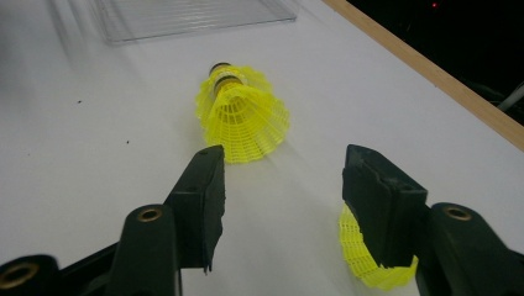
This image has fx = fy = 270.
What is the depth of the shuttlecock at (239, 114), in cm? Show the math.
Actual span ≈ 8.5 cm
Edges: (210, 72), (266, 153)
Span in pixels = √((266 − 210)² + (153 − 72)²) = 98 px
Depth = focal length × actual span / span in pixels = 270 × 8.5 / 98 = 23.4 cm
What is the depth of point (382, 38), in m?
0.44
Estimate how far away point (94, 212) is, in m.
0.17
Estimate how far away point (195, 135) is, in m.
0.23
